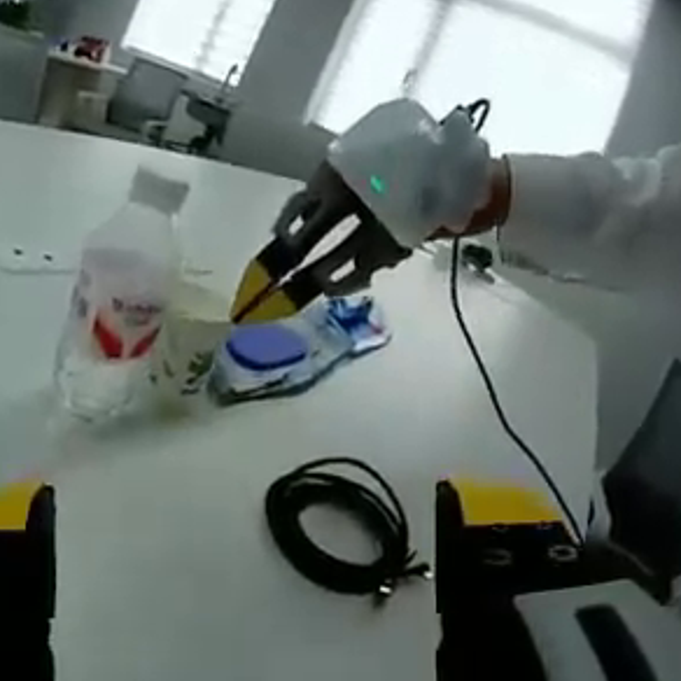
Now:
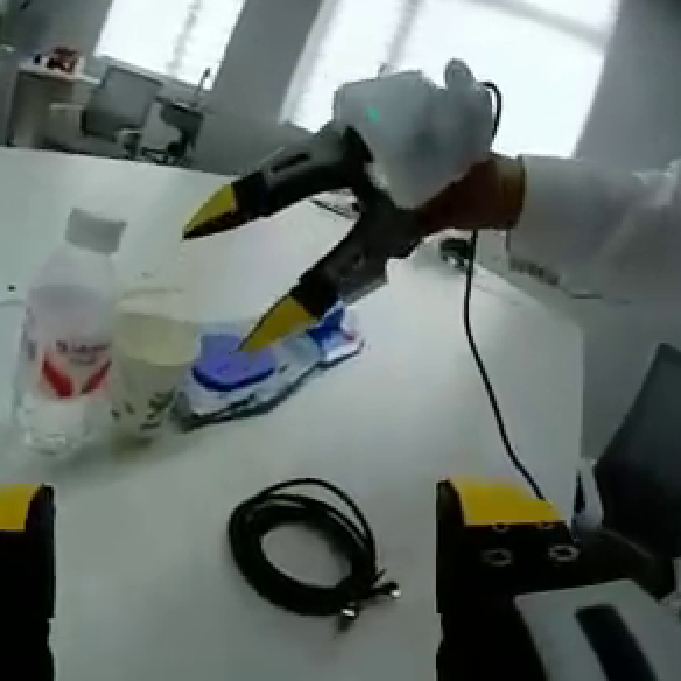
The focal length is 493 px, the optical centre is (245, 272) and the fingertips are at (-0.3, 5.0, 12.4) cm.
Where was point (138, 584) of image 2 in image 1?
[173, 553]
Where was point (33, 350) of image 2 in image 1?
[85, 309]
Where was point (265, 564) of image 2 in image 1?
[302, 539]
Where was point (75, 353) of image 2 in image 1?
[130, 311]
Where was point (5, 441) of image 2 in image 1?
[43, 409]
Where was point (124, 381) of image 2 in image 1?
[169, 344]
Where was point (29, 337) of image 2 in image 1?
[81, 295]
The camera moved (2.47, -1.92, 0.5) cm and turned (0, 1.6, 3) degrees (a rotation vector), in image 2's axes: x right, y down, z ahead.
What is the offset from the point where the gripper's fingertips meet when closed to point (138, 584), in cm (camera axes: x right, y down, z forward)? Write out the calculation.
Match in image 1: (173, 553)
Lens distortion: too large to triangulate
Depth by eye ≈ 24.1 cm
Right of the camera ≈ -6.2 cm
Down from the camera ≈ 18.2 cm
Offset = (right, down, depth) - fingertips = (-6.2, 18.2, 24.1) - (-0.3, 5.0, 12.4) = (-5.9, 13.2, 11.7) cm
Between the fingers? no
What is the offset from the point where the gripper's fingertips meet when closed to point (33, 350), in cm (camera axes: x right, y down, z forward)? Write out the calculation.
Match in image 1: (85, 309)
Lens distortion: too large to triangulate
Depth by eye ≈ 27.1 cm
Right of the camera ≈ -12.5 cm
Down from the camera ≈ 4.6 cm
Offset = (right, down, depth) - fingertips = (-12.5, 4.6, 27.1) - (-0.3, 5.0, 12.4) = (-12.2, -0.4, 14.7) cm
Between the fingers? no
